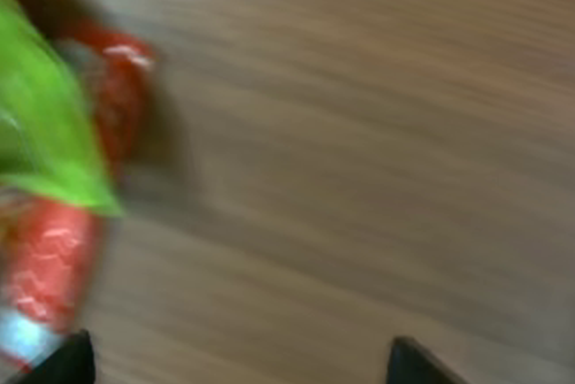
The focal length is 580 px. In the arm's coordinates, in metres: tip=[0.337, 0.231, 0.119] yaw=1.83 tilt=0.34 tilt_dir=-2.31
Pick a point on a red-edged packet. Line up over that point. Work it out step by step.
Red-edged packet: at (61, 227)
Going straight down, the gripper lands at: (304, 197)
Gap right in the image ≈ -0.099 m
Gap up in the image ≈ -0.015 m
Image right, in the arm's axes = (cos(yaw), sin(yaw)) = (cos(1.83), sin(1.83)) = (-0.256, 0.967)
Image up, in the arm's axes = (-sin(yaw), cos(yaw)) = (-0.967, -0.256)
Move = gap right · image right + gap up · image up = -0.099 · (-0.256, 0.967) + (-0.015) · (-0.967, -0.256) = (0.040, -0.092) m
New position = tip + move = (0.337, 0.231) + (0.040, -0.092) = (0.377, 0.139) m
Distance to move = √(0.040² + (-0.092)²) = 0.100 m
Lined up already (within 0.02 m)? 0.100 ≥ 0.02, so no
